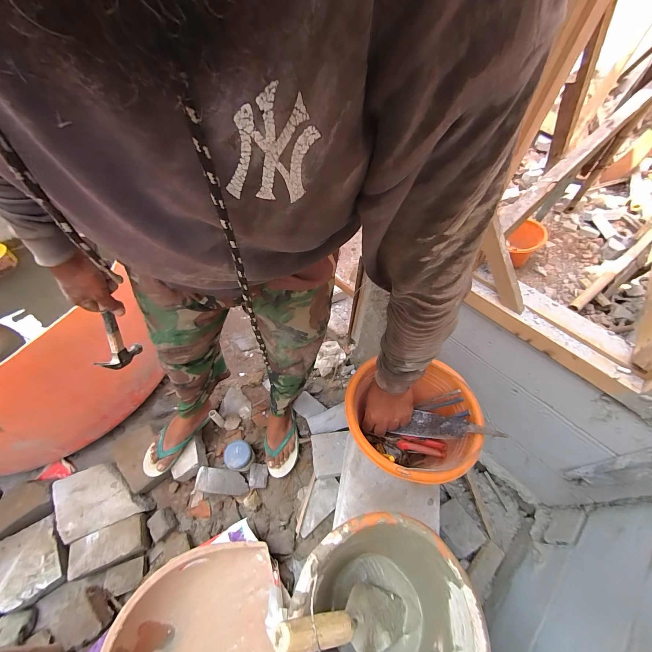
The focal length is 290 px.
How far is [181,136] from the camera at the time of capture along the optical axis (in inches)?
6.38

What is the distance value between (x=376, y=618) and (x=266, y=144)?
662 millimetres

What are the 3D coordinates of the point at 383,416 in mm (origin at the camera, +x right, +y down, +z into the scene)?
(112, 176, 576)

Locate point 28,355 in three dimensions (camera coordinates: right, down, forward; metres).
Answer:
(-0.777, 0.078, 0.769)

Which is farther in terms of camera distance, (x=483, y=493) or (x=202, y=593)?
(x=483, y=493)

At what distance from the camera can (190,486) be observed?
1066 mm

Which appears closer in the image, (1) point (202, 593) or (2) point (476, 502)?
(1) point (202, 593)

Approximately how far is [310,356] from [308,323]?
0.168 meters

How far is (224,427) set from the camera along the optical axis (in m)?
1.151

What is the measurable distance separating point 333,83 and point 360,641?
26.40 inches

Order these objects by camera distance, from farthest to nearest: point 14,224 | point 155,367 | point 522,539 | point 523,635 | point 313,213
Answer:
point 155,367
point 522,539
point 523,635
point 14,224
point 313,213

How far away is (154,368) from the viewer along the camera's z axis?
1174 mm

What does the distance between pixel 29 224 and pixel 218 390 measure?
36.66 inches

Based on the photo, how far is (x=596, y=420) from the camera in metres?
0.635

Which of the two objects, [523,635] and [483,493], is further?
[483,493]

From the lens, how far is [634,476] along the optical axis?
1.953 feet

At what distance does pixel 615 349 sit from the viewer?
558 millimetres

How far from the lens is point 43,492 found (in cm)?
104.1

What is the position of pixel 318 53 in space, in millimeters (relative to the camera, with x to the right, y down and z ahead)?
(-4, -127, 137)

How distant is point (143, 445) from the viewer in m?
1.082

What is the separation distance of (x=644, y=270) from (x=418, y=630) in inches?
72.33

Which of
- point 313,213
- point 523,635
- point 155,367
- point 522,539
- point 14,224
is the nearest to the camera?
point 313,213

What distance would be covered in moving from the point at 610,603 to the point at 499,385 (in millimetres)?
436
